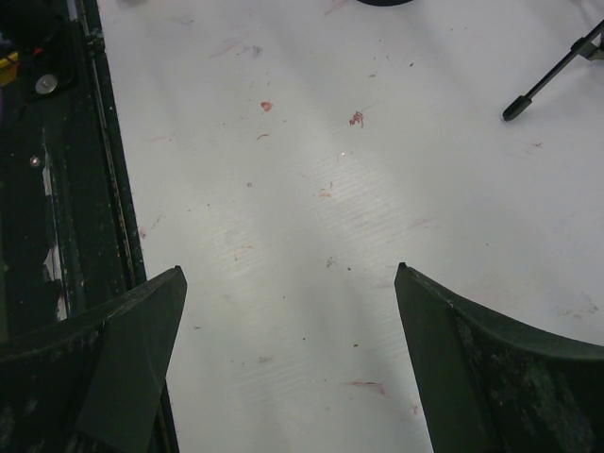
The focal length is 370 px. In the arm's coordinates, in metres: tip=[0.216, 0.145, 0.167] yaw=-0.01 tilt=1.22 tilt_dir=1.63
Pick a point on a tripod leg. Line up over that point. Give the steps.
Tripod leg: pixel (519, 106)
Where the gripper would land: (332, 318)
Error right in the picture ~ 0.163 m
Error up in the picture ~ 0.165 m
Picture right, in the arm's axes = (cos(yaw), sin(yaw)) = (cos(-0.01), sin(-0.01)) = (1.000, -0.010)
Picture up, in the arm's axes = (-sin(yaw), cos(yaw)) = (0.010, 1.000)
Move = error right * picture right + error up * picture up = 0.163 * (1.000, -0.010) + 0.165 * (0.010, 1.000) = (0.165, 0.163) m
Goal = tip + move = (0.216, 0.145) + (0.165, 0.163) = (0.381, 0.308) m
Length of the move = sqrt(0.165**2 + 0.163**2) = 0.232 m
Already lined up (within 0.02 m)? 0.232 >= 0.02, so no
